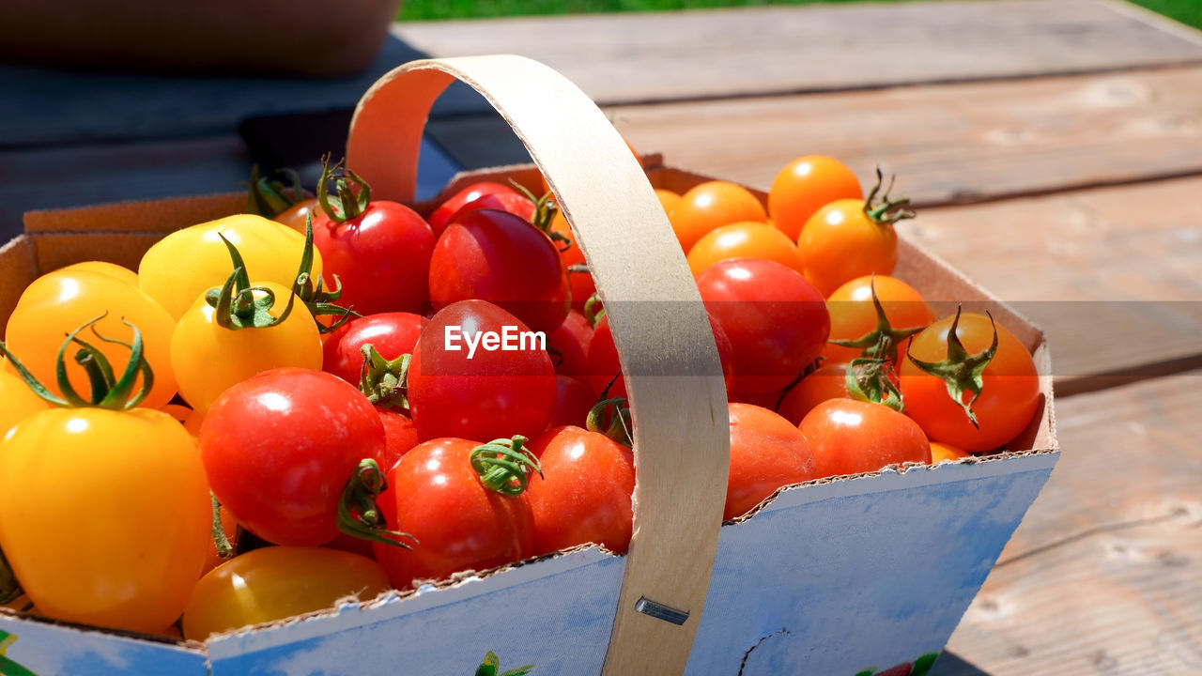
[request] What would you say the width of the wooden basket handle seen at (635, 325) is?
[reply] 18 mm.
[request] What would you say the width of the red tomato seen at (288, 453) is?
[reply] 35 mm.
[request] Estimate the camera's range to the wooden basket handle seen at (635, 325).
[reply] 282 mm.
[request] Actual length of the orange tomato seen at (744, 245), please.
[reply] 30 mm.
